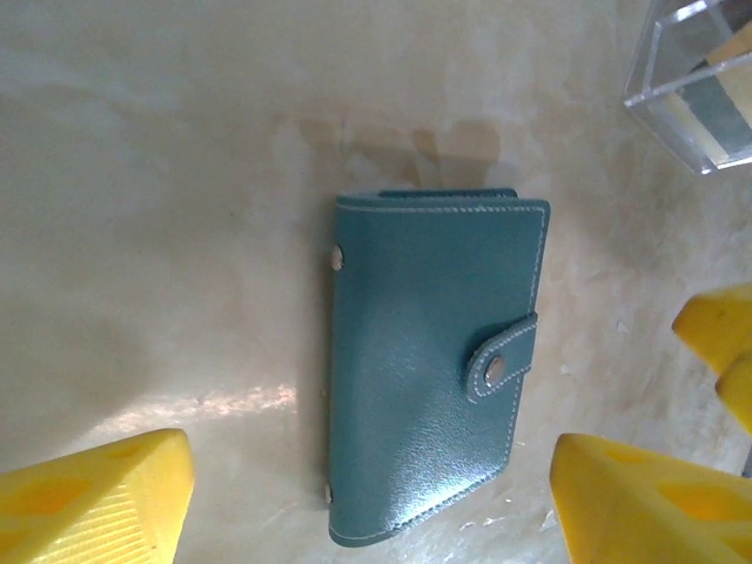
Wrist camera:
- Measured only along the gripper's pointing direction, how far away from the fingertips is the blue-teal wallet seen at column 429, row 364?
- 4 cm
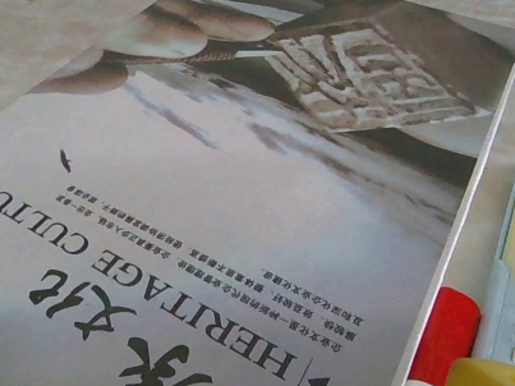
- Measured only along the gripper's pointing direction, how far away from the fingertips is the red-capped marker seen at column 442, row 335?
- 6 cm
